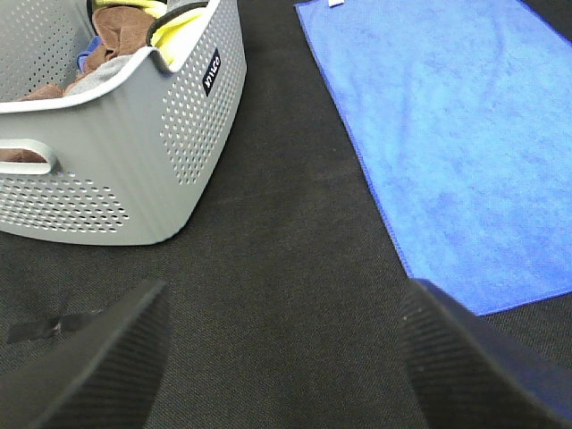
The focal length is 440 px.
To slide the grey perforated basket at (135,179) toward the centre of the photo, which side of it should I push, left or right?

left

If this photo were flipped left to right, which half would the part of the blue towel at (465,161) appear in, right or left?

left

